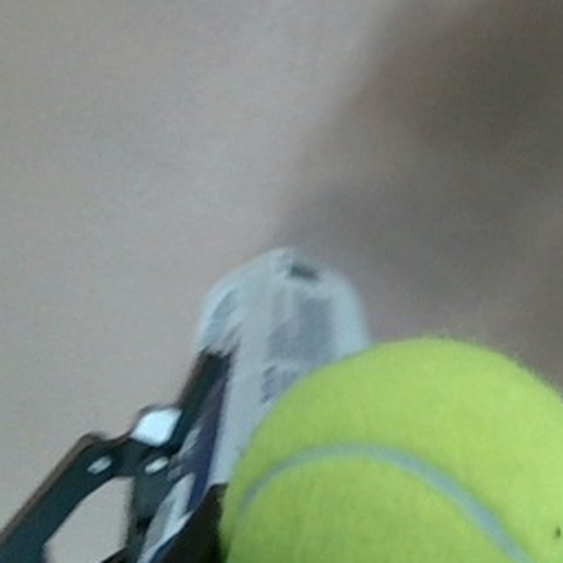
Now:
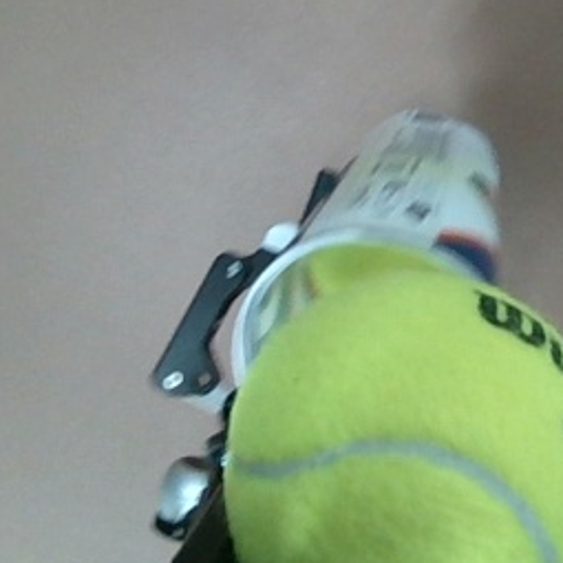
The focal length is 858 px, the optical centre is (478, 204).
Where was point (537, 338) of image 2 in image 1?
moved
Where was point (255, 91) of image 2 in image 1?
[145, 184]
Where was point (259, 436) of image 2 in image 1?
moved
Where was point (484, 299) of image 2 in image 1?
moved
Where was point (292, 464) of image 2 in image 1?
moved
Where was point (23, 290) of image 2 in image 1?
out of view
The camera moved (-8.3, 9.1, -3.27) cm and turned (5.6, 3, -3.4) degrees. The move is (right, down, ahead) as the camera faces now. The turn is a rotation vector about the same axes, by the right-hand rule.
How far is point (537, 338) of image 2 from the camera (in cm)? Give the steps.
Match in image 1: it moved, so can't triangulate
Depth ≈ 13.9 cm
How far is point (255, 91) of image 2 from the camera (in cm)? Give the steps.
Match in image 1: (145, 184)
Lens distortion: small
Without the rotation = (145, 184) rotated by (-5.6, -3, 3.4) degrees = (91, 247)
Shift in x = 91 - 255 = -164 px
Pixels from centre = 91 - 478 = -387 px
Depth = (focal length × move right - pixels from centre × move ahead) / shift = (858 × (-8.3) - (-387) × (-3.27)) / (-164) = (-7121.4 - 1265.49) / (-164) = -8386.89 / (-164) = 51.1 cm
